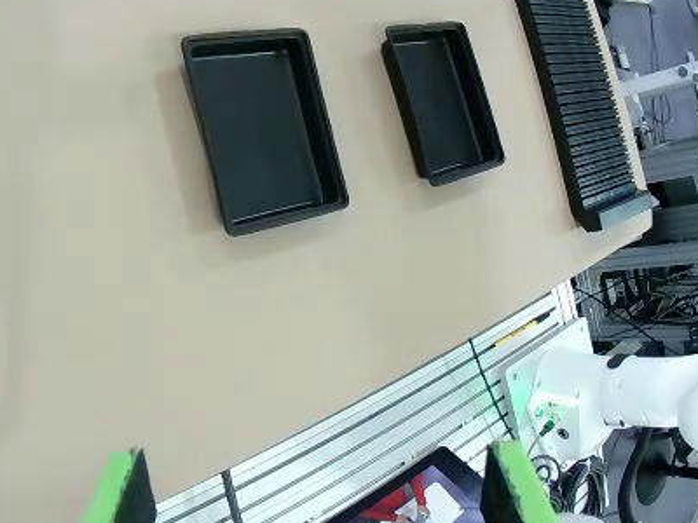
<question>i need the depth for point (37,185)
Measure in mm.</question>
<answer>478 mm</answer>
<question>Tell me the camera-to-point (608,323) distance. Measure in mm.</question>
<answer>2324 mm</answer>
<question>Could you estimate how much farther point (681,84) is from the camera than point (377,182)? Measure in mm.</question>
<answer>1054 mm</answer>
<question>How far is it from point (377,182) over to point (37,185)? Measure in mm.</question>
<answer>362 mm</answer>
